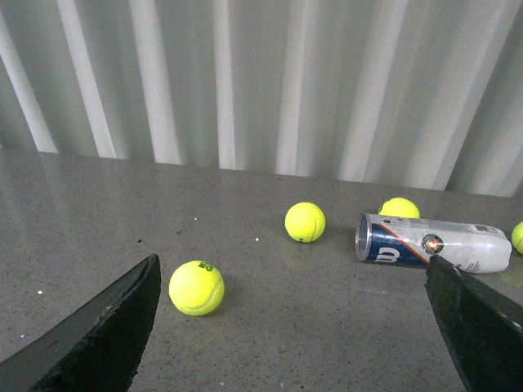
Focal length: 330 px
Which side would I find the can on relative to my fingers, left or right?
right
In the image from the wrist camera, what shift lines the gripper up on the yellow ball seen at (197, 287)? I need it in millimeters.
left 82mm, down 205mm
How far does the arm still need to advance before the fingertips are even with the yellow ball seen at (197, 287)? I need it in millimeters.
198mm
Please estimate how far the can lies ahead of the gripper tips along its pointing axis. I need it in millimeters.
303mm
